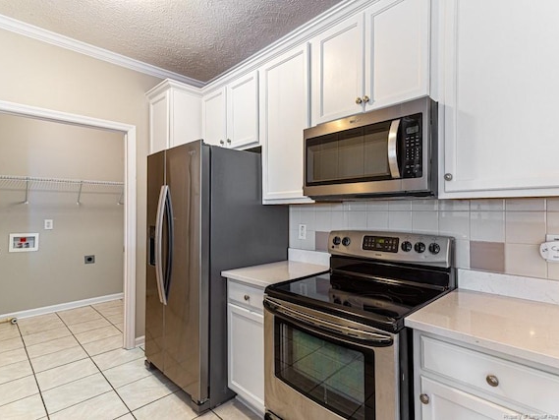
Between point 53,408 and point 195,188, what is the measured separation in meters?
1.61

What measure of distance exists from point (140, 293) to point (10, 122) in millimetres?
2513

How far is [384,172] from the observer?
55.4 inches

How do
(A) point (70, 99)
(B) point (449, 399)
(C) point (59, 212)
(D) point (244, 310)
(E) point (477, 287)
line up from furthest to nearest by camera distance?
(C) point (59, 212) > (A) point (70, 99) > (D) point (244, 310) > (E) point (477, 287) > (B) point (449, 399)

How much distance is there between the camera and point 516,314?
1141 millimetres

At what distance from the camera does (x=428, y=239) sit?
5.08 feet

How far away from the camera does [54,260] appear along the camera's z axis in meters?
3.86

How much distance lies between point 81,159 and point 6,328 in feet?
6.56

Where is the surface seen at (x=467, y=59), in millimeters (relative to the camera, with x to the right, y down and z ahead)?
(776, -621, 1251)

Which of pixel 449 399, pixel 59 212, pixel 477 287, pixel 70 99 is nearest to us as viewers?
pixel 449 399

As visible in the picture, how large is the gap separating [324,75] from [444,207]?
0.99 m

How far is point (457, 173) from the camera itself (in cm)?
128

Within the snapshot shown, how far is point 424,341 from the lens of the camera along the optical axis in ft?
3.59

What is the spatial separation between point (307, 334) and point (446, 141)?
1.06 metres

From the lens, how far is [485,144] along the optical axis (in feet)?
3.97

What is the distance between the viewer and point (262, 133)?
2.18 meters

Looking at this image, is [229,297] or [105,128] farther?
[105,128]

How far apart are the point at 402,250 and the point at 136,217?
2.27m

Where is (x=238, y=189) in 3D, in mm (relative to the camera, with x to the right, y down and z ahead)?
(-270, -137, 2076)

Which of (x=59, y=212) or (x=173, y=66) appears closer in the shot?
(x=173, y=66)

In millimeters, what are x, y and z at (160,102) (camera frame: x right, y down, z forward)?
(-1043, -945, 2798)

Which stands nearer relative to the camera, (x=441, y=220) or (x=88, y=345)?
(x=441, y=220)

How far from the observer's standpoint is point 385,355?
111 centimetres
